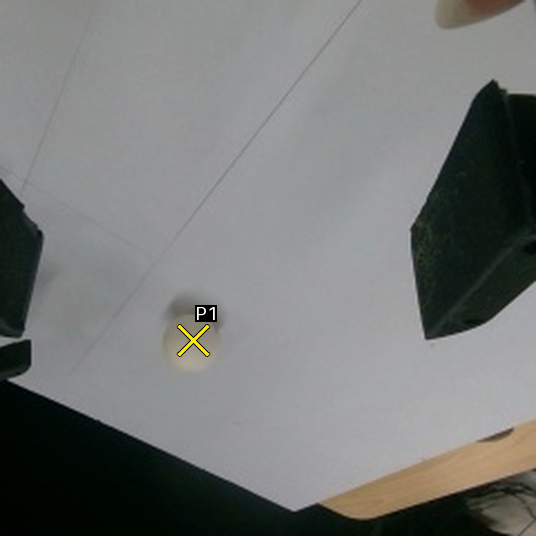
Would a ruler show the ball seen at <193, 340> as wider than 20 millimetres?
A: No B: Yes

B

